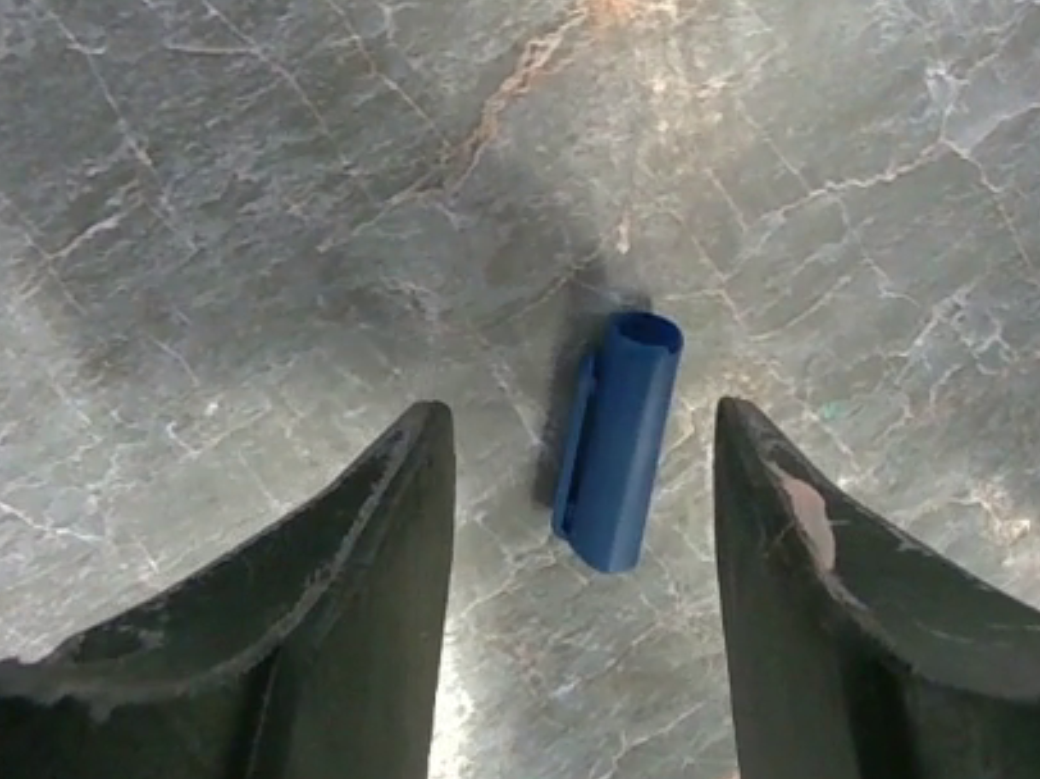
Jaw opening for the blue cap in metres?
0.014 m
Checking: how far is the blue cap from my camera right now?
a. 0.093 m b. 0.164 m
b. 0.164 m
